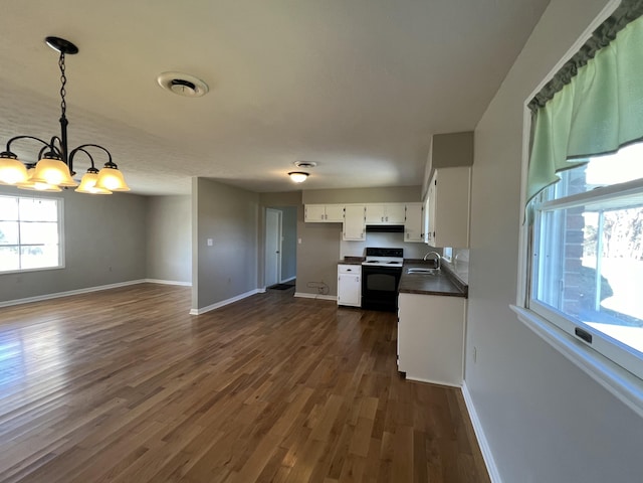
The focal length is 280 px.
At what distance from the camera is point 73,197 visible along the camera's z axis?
6.12 m

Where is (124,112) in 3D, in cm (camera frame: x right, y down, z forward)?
(-155, -101, 218)

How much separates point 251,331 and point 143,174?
3.19 meters

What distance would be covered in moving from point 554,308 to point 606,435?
1.48 ft

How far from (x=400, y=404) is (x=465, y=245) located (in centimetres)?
148

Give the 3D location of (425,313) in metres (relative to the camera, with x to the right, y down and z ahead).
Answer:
(1.00, 0.69, 2.68)

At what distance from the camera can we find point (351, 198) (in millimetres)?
5691

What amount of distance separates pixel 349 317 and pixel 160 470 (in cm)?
349

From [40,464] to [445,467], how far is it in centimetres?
244

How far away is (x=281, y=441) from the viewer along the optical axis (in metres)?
1.89

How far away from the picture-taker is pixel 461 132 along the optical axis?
250 centimetres

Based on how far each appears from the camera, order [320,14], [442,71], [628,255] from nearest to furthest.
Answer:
[628,255] < [320,14] < [442,71]

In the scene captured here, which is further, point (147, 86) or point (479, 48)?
point (147, 86)

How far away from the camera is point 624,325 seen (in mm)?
723

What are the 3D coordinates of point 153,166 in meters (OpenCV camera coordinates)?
(-2.46, -1.10, 4.07)

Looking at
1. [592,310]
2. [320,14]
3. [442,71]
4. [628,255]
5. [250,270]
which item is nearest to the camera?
[628,255]

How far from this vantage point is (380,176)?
177 inches

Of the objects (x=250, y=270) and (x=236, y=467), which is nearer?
(x=236, y=467)

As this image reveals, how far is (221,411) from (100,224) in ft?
21.6

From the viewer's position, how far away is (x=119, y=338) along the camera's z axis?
12.1ft

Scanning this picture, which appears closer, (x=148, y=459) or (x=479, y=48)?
(x=479, y=48)

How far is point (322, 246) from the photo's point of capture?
6.17 metres

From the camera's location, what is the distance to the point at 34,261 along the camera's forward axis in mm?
5590
